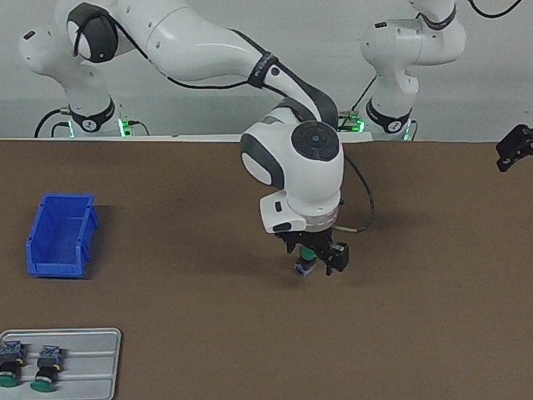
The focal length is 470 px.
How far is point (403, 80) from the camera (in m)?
1.197
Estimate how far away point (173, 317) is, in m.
0.943
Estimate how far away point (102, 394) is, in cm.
85.1
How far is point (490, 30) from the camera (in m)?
1.695
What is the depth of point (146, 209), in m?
1.105
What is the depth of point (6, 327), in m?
0.922
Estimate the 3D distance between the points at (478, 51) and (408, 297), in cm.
126.7
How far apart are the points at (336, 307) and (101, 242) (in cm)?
53.4
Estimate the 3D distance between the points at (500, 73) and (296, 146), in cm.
161.0
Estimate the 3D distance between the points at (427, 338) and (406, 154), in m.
0.511
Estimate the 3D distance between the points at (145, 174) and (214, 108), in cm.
86.7
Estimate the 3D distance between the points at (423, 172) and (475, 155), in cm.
16.5
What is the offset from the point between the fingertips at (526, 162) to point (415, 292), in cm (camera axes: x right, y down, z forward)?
-10.5, 24.2, 21.1
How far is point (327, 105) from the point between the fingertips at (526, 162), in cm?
34.7
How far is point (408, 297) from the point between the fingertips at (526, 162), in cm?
34.7
